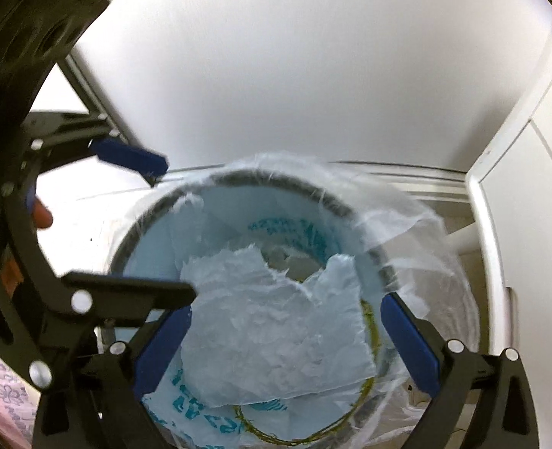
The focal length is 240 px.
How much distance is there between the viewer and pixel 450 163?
1.382ft

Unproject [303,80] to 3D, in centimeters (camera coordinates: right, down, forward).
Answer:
(3.8, -21.4, 29.9)

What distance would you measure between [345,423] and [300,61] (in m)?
0.41

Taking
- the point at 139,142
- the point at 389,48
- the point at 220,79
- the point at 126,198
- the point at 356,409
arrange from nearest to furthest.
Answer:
the point at 356,409 → the point at 389,48 → the point at 220,79 → the point at 139,142 → the point at 126,198

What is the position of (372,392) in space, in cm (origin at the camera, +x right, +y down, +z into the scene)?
(7.0, 12.5, 13.0)

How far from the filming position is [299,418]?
14.7cm

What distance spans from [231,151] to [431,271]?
418 mm

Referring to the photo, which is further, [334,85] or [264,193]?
[334,85]

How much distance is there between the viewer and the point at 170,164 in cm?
49.1

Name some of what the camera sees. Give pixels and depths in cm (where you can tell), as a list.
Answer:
- round trash bin (387,272): 16.8 cm
- white cabinet (536,249)
- crumpled pale blue plastic sheet (276,337)
- green-yellow stem (365,387): 13.6 cm

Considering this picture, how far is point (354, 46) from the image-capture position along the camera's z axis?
233 millimetres

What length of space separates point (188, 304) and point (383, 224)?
153 millimetres

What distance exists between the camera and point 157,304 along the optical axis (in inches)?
3.21

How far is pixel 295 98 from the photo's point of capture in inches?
13.09

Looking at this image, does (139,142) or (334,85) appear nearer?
(334,85)

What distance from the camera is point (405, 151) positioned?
41.9cm

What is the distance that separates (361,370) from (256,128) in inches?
15.55

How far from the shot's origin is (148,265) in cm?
20.1
